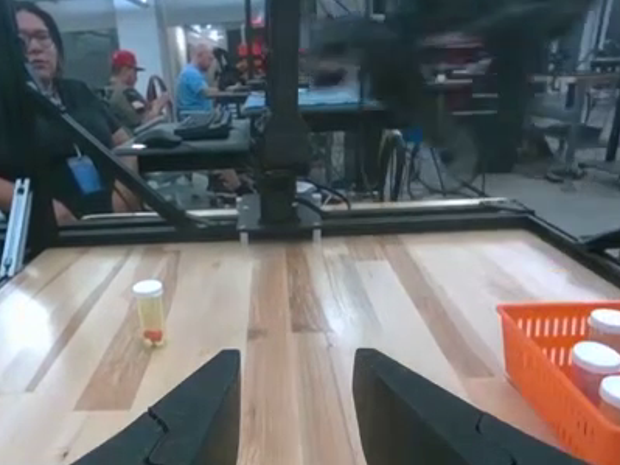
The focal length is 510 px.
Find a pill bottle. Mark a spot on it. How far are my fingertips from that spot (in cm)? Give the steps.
Where the fingertips would meet: at (298, 366), depth ≈ 10.9 cm
Pill bottle: at (595, 361), depth ≈ 31.2 cm
Ahead = object depth − fingertip depth = 31.2 − 10.9 = 20.3 cm
Right of the fingertips ≈ 20.6 cm
Down from the fingertips ≈ 3.2 cm
Total distance = √(ahead² + right² + down²) = √(20.3² + 20.6² + 3.2²) = 29.1 cm
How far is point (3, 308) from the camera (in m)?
0.581
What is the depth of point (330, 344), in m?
0.470
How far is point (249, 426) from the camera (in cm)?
37.0
